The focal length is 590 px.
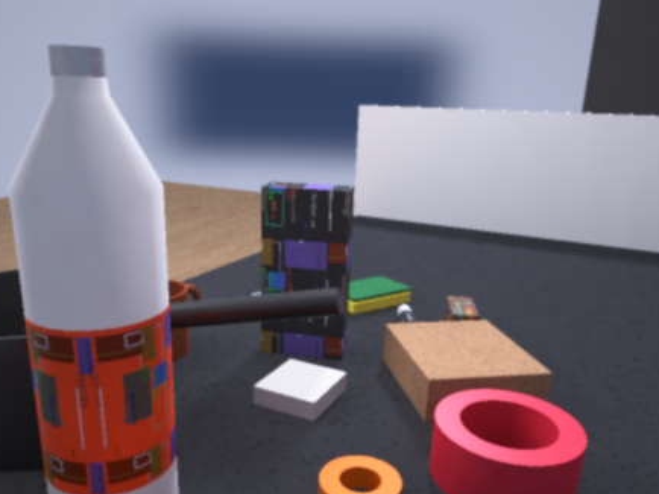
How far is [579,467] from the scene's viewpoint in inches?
16.84

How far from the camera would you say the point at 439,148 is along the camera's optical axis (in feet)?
4.735

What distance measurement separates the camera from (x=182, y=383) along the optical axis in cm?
60.6

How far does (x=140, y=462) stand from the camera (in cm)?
37.2

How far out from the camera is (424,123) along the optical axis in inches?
57.03

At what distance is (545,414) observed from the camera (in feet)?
1.567

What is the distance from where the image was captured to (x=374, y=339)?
742 millimetres

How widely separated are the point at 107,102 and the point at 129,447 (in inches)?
8.33

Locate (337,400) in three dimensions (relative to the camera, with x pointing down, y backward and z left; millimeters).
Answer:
(154, -584, -8)

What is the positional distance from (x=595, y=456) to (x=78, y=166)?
0.468 m

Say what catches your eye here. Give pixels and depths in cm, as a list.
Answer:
- box (299, 389): 55.9 cm

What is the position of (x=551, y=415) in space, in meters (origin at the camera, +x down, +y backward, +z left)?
(0.138, -0.476, -0.181)

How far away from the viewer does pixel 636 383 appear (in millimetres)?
648
